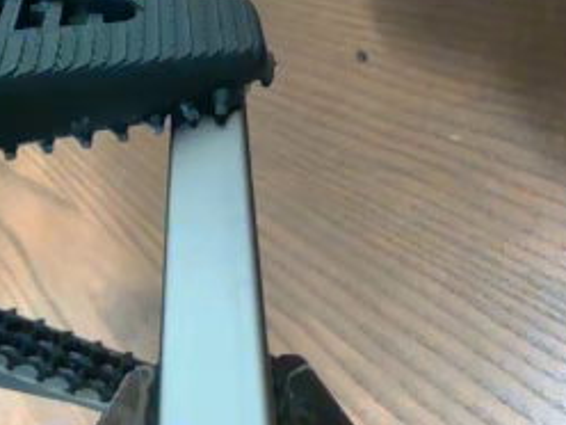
Prompt: How far off is the spot at x=414, y=140 from the spot at x=368, y=355 in cm? A rough figure will do. Just the number.
Response: 7

Prompt: How far off is the spot at x=325, y=92 from the spot at x=496, y=135 in cm? A rough figure will do. Just the number.
Response: 6

Prompt: How far off is the spot at x=65, y=149 from the spot at x=17, y=177 in cm? A rough figure will do. Just the number.
Response: 8

Prompt: Which is the more faraway one, the spot at x=496, y=135 or the spot at x=341, y=190?
Response: spot at x=341, y=190

Prompt: what depth is the spot at x=325, y=92 at
Answer in cm. A rough figure will do. Just the number.
Response: 24

Prompt: Next: depth of the spot at x=17, y=177 minus depth of the spot at x=368, y=355. Answer in cm. A rough figure will do. Just the number.
Response: 24

Prompt: Of the spot at x=65, y=149 and the spot at x=414, y=140, which sits deeper in the scene?
Response: spot at x=65, y=149

